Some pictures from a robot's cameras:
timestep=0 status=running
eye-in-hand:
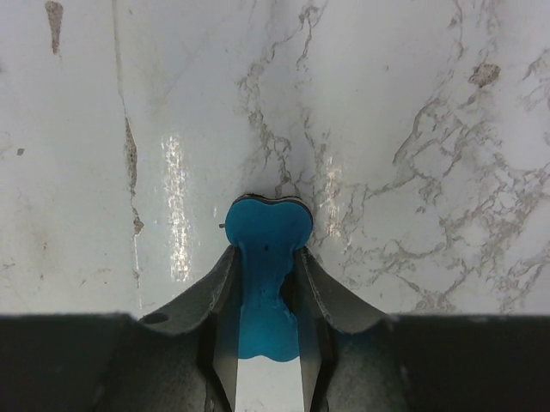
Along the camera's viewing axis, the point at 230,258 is 12.7 cm out.
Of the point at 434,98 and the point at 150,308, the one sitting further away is the point at 150,308.
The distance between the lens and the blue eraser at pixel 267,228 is 13.4 cm.
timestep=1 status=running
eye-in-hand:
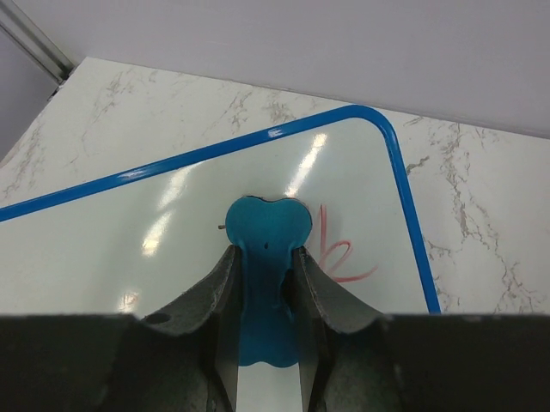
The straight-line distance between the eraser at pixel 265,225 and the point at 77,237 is 27.6 cm.
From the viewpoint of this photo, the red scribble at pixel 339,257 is 26.3 cm away.
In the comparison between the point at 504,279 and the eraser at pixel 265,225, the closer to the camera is the eraser at pixel 265,225.
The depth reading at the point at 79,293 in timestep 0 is 17.1 cm.
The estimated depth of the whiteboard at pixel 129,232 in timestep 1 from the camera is 32.2 cm.
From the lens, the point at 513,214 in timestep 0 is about 15.7 cm away.
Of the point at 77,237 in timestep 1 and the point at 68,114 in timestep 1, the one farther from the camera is the point at 68,114 in timestep 1.
